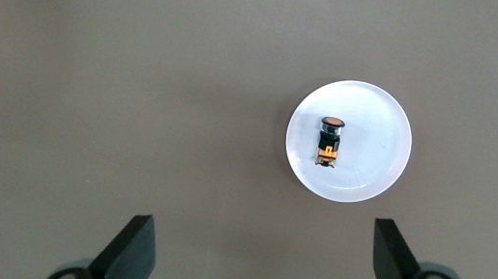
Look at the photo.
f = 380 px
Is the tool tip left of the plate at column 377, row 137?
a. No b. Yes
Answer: b
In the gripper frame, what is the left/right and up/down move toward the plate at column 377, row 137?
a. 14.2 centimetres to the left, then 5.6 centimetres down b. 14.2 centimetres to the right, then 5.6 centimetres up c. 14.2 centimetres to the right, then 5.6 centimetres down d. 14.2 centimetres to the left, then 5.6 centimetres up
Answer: c
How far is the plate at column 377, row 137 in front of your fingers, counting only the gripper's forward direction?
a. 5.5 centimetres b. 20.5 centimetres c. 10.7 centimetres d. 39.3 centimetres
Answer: d
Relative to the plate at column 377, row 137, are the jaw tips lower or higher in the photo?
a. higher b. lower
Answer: b
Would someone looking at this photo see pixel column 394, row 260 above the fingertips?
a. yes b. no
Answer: b
